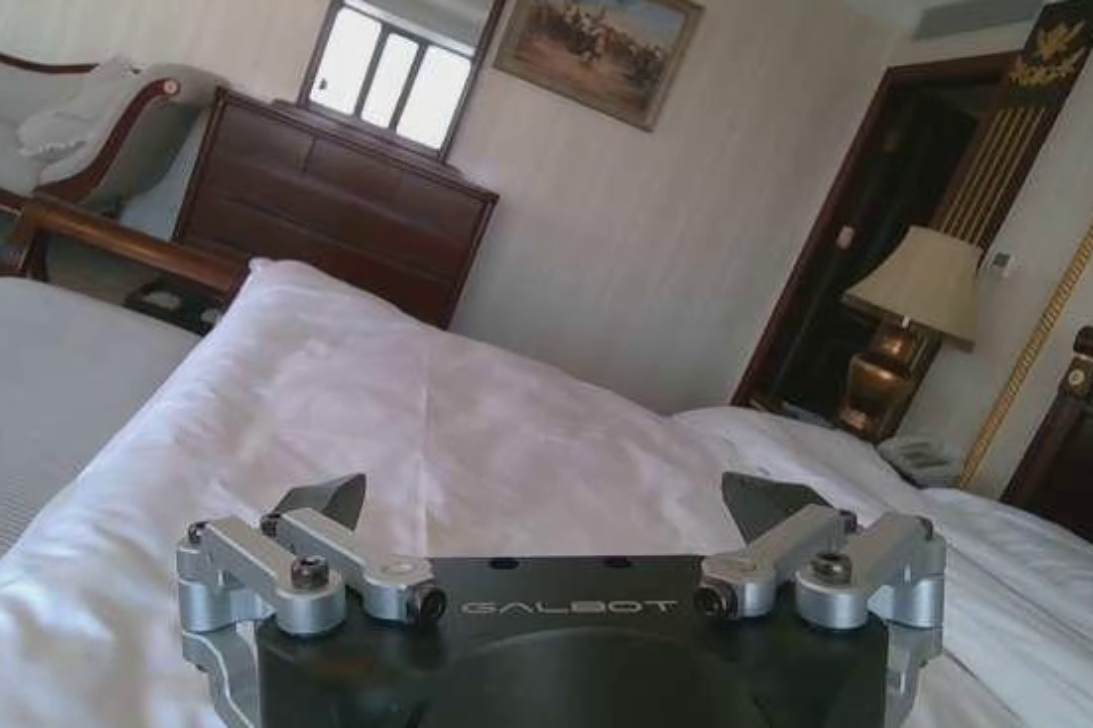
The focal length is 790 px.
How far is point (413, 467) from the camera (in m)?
0.93
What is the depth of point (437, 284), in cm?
317.2
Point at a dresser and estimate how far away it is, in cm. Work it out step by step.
Location: (290, 185)
Opposite edges: (198, 161), (475, 252)
Size in pixels = √((475 - 198)² + (252 - 161)²) = 292 px
Actual size ≈ 111.0 cm
Distance from the camera = focal length × actual size / size in pixels = 790 × 111.0 / 292 = 300.3 cm
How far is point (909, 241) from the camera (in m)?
2.55
